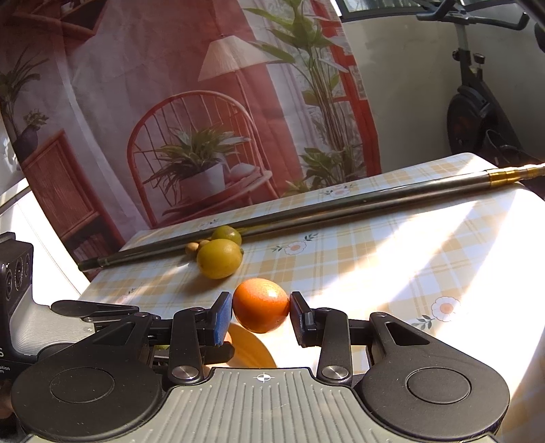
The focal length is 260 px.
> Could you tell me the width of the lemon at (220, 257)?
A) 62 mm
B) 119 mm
A
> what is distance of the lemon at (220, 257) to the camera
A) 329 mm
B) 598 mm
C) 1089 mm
A
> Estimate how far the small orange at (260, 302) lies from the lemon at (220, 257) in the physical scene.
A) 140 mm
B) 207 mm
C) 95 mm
B
